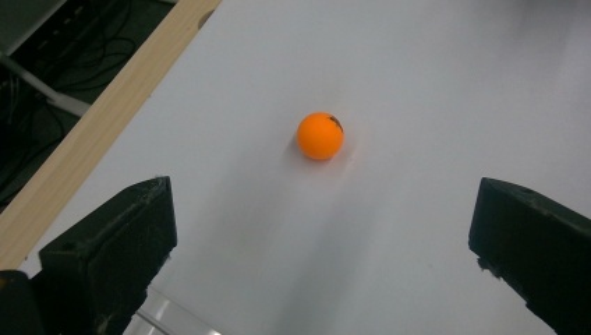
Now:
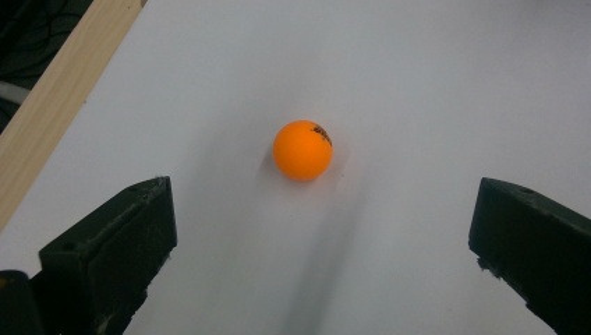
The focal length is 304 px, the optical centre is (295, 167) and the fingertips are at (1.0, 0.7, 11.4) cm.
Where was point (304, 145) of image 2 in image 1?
[321, 129]
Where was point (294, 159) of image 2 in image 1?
[313, 140]
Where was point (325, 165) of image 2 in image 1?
[337, 147]
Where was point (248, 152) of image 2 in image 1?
[276, 139]
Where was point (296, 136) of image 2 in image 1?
[315, 122]
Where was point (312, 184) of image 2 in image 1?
[325, 166]
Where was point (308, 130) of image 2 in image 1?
[325, 118]
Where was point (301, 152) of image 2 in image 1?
[319, 134]
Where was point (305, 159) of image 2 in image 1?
[322, 140]
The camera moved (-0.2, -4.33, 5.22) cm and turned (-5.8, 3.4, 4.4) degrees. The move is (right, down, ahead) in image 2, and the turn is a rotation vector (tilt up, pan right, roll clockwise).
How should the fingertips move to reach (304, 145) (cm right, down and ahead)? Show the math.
Match in image 1: (321, 129)
Lens distortion: small
With the camera's turn undone = (321, 129) rotated by (5.8, -3.4, -4.4) degrees = (299, 96)
Shift in y = 96 - 145 = -49 px
Pixels from centre = 96 - 167 = -71 px
Depth = (focal length * move down - pixels from centre * move ahead) / shift = (304 * (-4.33) - (-71) * 5.22) / (-49) = (-1316.32 - (-370.62)) / (-49) = -945.7 / (-49) = 19.3 cm
Right of the camera = (x - centre x) * depth / focal length = (304 - 295) * 19.3 / 304 = 0.6 cm
Down from the camera = (y - centre y) * depth / focal length = (145 - 167) * 19.3 / 304 = -1.4 cm
Offset = (right, down, depth) - fingertips = (0.6, -1.4, 19.3) - (1.0, 0.7, 11.4) = (-0.4, -2.1, 7.9) cm
Would closing now pinch that exact spot? no
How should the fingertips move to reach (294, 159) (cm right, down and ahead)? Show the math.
Match in image 1: (313, 140)
Lens distortion: small
With the camera's turn undone = (313, 140) rotated by (5.8, -3.4, -4.4) degrees = (292, 108)
Shift in y = 108 - 159 = -51 px
Pixels from centre = 108 - 167 = -59 px
Depth = (focal length * move down - pixels from centre * move ahead) / shift = (304 * (-4.33) - (-59) * 5.22) / (-51) = (-1316.32 - (-307.98)) / (-51) = -1008.34 / (-51) = 19.8 cm
Right of the camera = (x - centre x) * depth / focal length = (294 - 295) * 19.8 / 304 = -0.1 cm
Down from the camera = (y - centre y) * depth / focal length = (159 - 167) * 19.8 / 304 = -0.5 cm
Offset = (right, down, depth) - fingertips = (-0.1, -0.5, 19.8) - (1.0, 0.7, 11.4) = (-1.1, -1.2, 8.4) cm
Would closing now pinch that exact spot? no
